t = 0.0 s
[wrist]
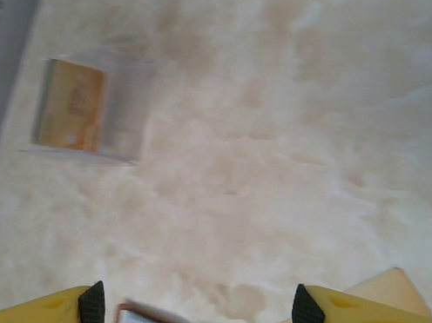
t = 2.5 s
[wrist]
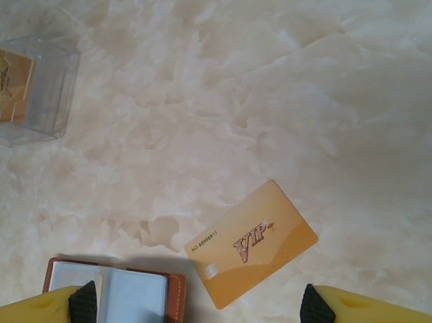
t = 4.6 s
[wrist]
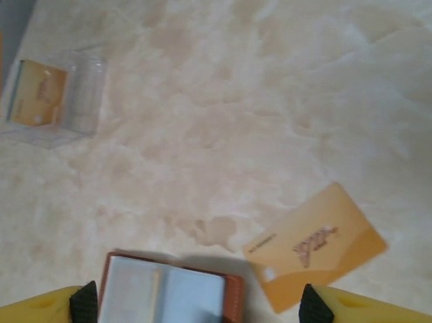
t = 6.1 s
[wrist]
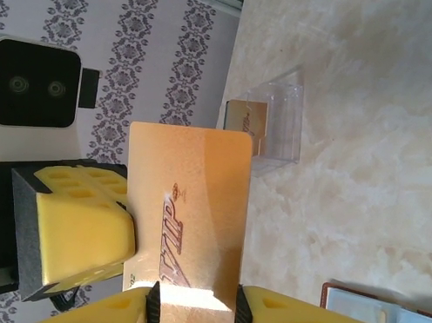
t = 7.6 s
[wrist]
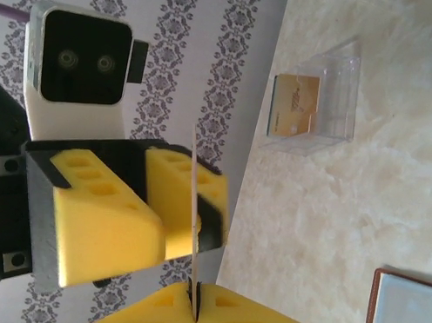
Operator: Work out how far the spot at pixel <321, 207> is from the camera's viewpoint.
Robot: Roughly 419 millimetres.
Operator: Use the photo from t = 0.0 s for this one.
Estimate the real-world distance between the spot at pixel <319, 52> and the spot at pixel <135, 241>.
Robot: Roughly 214 millimetres.
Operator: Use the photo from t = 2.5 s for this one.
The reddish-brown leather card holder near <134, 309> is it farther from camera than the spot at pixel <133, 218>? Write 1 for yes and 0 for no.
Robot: 0
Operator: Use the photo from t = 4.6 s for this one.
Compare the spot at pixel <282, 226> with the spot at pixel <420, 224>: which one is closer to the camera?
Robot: The spot at pixel <420, 224>.
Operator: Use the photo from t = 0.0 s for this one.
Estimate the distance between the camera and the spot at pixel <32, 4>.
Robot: Roughly 628 millimetres.
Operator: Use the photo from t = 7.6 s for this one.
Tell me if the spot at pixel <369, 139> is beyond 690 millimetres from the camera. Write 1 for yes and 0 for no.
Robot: 0
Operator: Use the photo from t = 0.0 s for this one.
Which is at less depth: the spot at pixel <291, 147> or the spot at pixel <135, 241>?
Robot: The spot at pixel <291, 147>.
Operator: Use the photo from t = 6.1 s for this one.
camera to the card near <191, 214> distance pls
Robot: Roughly 102 millimetres.
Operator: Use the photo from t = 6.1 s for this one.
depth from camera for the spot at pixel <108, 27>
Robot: Roughly 705 millimetres.
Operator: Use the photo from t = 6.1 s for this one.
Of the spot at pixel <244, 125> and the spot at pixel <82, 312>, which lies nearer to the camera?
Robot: The spot at pixel <82, 312>.
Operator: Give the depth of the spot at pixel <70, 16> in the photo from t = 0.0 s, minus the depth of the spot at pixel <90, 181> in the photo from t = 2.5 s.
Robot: 159 millimetres.
